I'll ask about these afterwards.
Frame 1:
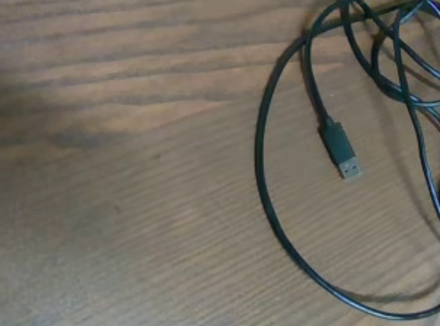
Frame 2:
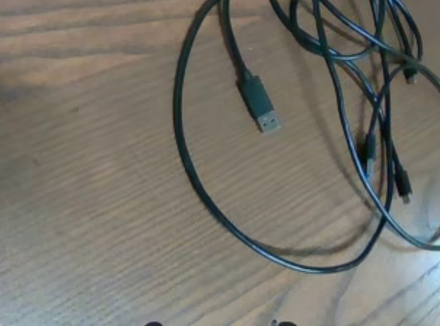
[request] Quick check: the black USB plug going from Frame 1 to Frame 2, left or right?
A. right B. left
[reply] B
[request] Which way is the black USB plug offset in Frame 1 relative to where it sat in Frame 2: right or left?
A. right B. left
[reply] A
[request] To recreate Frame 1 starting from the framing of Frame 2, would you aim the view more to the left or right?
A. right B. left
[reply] B
